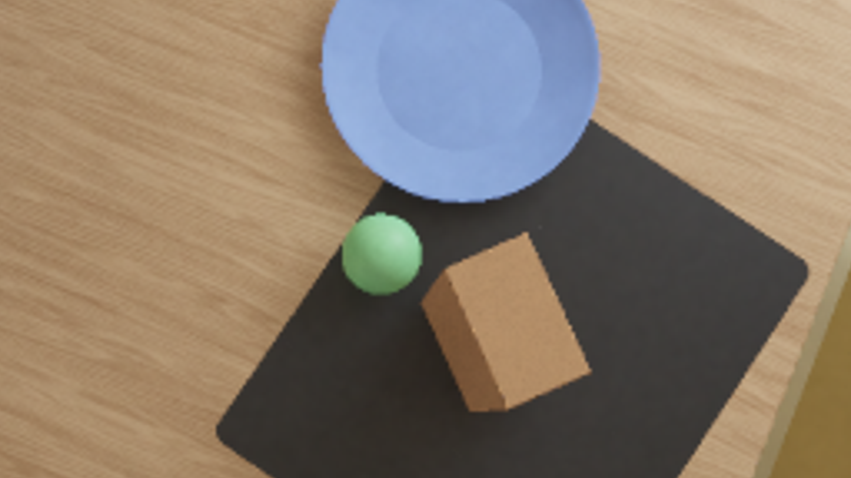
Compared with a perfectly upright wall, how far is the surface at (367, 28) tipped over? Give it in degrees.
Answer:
~71°
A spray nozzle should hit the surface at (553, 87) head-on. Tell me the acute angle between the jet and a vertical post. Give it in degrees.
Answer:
~17°
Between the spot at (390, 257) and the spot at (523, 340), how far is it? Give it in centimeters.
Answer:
~22 cm
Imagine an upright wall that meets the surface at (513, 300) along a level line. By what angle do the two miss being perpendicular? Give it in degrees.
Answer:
~0°
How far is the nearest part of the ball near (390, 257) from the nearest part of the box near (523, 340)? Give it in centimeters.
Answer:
~2 cm
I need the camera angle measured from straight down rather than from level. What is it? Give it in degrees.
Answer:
~9°
